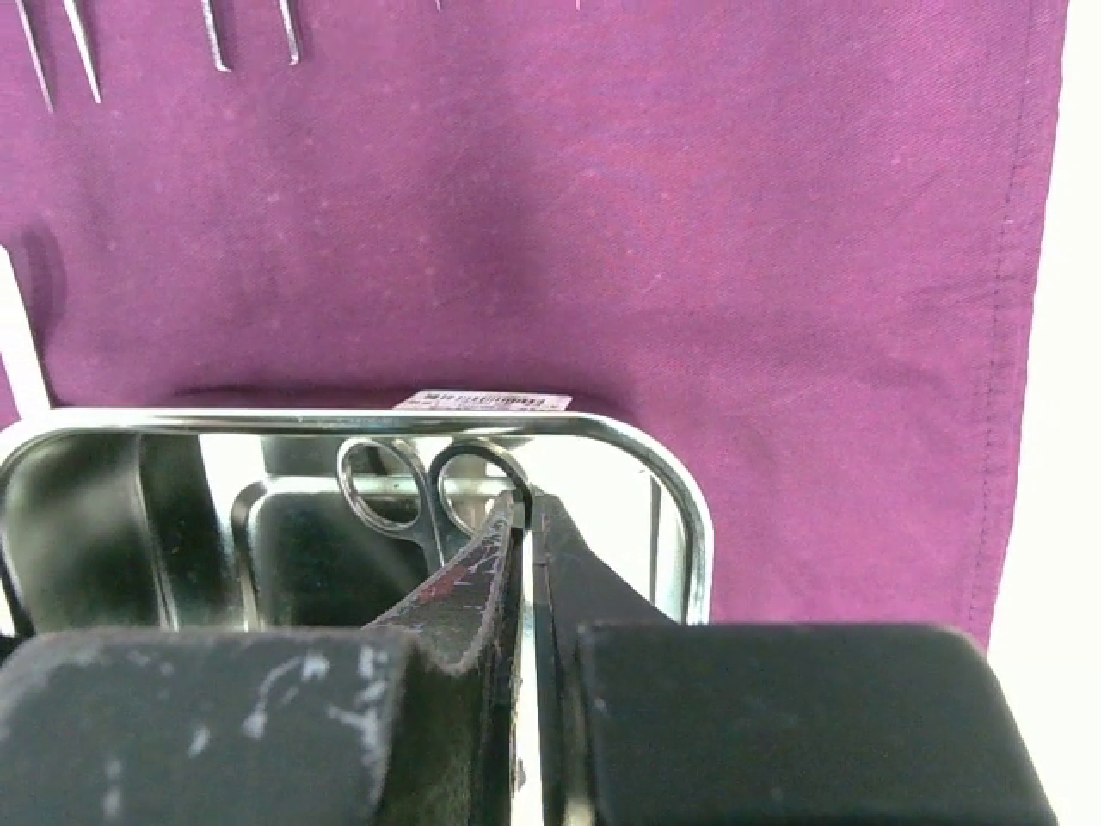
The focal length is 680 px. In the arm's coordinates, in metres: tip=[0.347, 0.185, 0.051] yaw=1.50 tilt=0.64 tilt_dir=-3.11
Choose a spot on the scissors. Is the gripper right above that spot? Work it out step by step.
Scissors: at (437, 529)
Spot straight below the gripper: (542, 470)
Error right in the picture ≈ -0.028 m
Error up in the picture ≈ -0.018 m
Picture right, in the arm's axes = (cos(yaw), sin(yaw)) = (cos(1.50), sin(1.50)) = (0.071, 0.997)
Picture up, in the arm's axes = (-sin(yaw), cos(yaw)) = (-0.997, 0.071)
Move = error right · picture right + error up · picture up = -0.028 · (0.071, 0.997) + (-0.018) · (-0.997, 0.071) = (0.016, -0.029) m
Target = tip + move = (0.347, 0.185) + (0.016, -0.029) = (0.363, 0.156) m
Distance to move = √(0.016² + (-0.029)²) = 0.033 m
Lined up (within 0.02 m)? 0.033 ≥ 0.02, so no
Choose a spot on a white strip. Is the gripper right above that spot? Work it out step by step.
White strip: at (18, 339)
Spot straight below the gripper: (542, 470)
Error right in the picture ≈ -0.137 m
Error up in the picture ≈ 0.032 m
Picture right, in the arm's axes = (cos(yaw), sin(yaw)) = (cos(1.50), sin(1.50)) = (0.071, 0.997)
Picture up, in the arm's axes = (-sin(yaw), cos(yaw)) = (-0.997, 0.071)
Move = error right · picture right + error up · picture up = -0.137 · (0.071, 0.997) + 0.032 · (-0.997, 0.071) = (-0.042, -0.134) m
Target = tip + move = (0.347, 0.185) + (-0.042, -0.134) = (0.305, 0.051) m
Distance to move = √((-0.042)² + (-0.134)²) = 0.140 m
Lined up (within 0.02 m)? 0.140 ≥ 0.02, so no
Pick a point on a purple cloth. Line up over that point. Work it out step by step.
Purple cloth: at (740, 224)
Spot straight below the gripper: (542, 470)
Error right in the picture ≈ 0.047 m
Error up in the picture ≈ 0.062 m
Picture right, in the arm's axes = (cos(yaw), sin(yaw)) = (cos(1.50), sin(1.50)) = (0.071, 0.997)
Picture up, in the arm's axes = (-sin(yaw), cos(yaw)) = (-0.997, 0.071)
Move = error right · picture right + error up · picture up = 0.047 · (0.071, 0.997) + 0.062 · (-0.997, 0.071) = (-0.058, 0.051) m
Target = tip + move = (0.347, 0.185) + (-0.058, 0.051) = (0.289, 0.236) m
Distance to move = √((-0.058)² + 0.051²) = 0.077 m
Lined up to begin with (within 0.02 m)? 0.077 ≥ 0.02, so no
